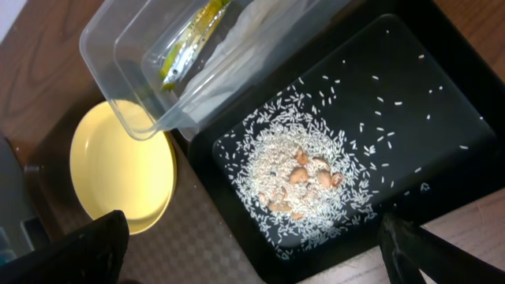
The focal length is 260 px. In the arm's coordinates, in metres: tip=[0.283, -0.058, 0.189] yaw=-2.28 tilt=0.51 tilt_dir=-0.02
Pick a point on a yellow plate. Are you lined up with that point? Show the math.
Yellow plate: at (121, 166)
Spot straight below the gripper: (311, 166)
Offset right in the image ≈ -0.269 m
Offset up in the image ≈ -0.016 m
Image right, in the arm's axes = (cos(yaw), sin(yaw)) = (cos(-2.28), sin(-2.28)) = (-0.651, -0.759)
Image up, in the arm's axes = (-sin(yaw), cos(yaw)) = (0.759, -0.651)
Move = offset right * image right + offset up * image up = -0.269 * (-0.651, -0.759) + (-0.016) * (0.759, -0.651) = (0.163, 0.215) m
New position = tip + move = (0.283, -0.058) + (0.163, 0.215) = (0.446, 0.157) m
Distance to move = sqrt(0.163^2 + 0.215^2) = 0.270 m
Lined up (within 0.02 m)? 0.270 >= 0.02, so no
